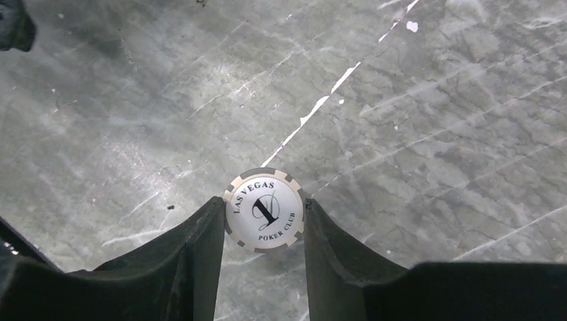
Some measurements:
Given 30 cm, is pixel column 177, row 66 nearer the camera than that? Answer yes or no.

Yes.

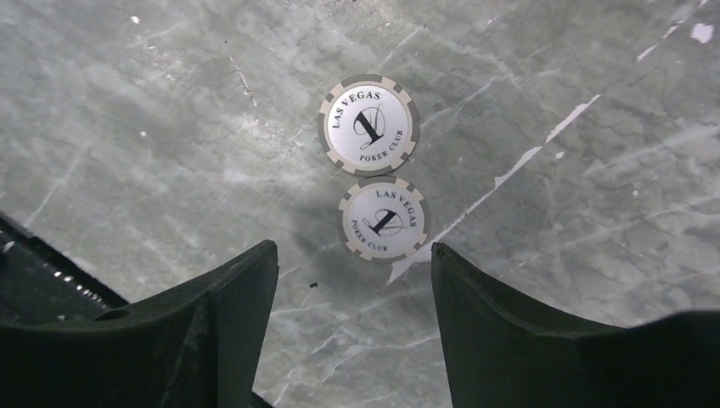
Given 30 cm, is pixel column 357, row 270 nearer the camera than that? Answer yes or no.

Yes.

